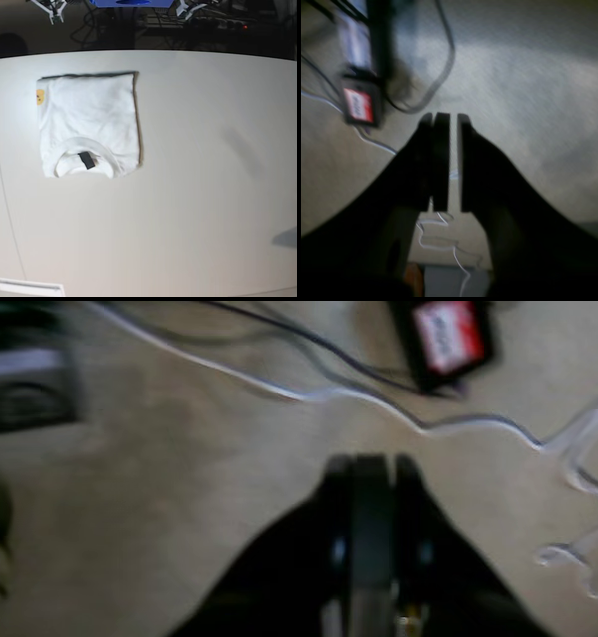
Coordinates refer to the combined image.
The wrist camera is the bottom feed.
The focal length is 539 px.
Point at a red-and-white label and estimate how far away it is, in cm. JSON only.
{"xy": [449, 333], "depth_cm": 57.6}
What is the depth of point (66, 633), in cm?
76.9
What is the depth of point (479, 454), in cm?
77.6
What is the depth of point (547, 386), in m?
0.738
